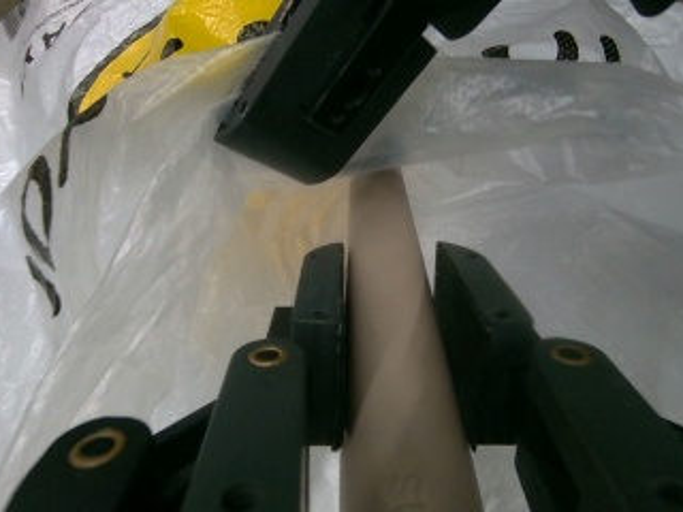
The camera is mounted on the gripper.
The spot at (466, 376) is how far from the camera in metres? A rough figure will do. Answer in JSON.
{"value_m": 0.07}

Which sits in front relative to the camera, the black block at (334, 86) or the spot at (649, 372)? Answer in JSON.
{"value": "black block at (334, 86)"}

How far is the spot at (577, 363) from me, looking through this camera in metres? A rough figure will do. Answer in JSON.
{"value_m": 0.07}

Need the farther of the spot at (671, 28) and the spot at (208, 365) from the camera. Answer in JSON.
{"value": "spot at (671, 28)"}

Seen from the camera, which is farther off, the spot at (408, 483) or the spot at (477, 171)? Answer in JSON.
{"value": "spot at (477, 171)"}

